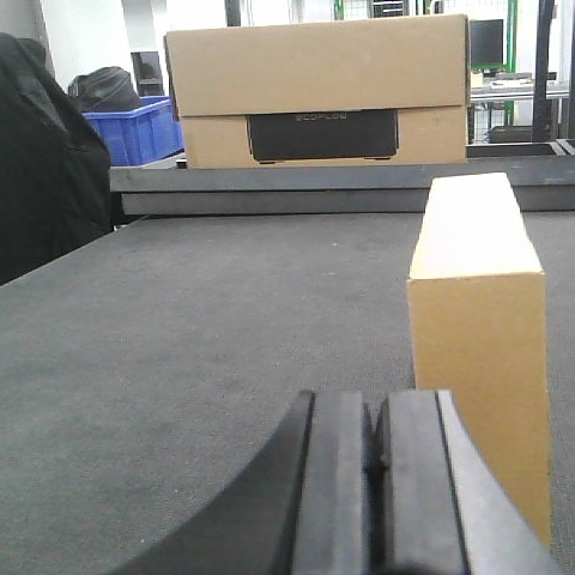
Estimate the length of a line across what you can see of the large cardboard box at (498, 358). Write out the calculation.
True size ~ 4.8 cm
Opposite edges: (414, 362), (545, 357)
Size in pixels = sqrt((545 - 414)**2 + (362 - 357)**2) = 131 px
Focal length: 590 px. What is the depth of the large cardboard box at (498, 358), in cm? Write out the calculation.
Distance = focal length * true size / size in pixels = 590 * 4.8 / 131 = 21.6 cm
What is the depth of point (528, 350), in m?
0.22
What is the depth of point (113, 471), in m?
0.38
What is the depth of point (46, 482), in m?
0.37
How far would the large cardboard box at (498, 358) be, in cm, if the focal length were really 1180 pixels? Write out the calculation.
Distance = focal length * true size / size in pixels = 1180 * 4.8 / 131 = 43.2 cm
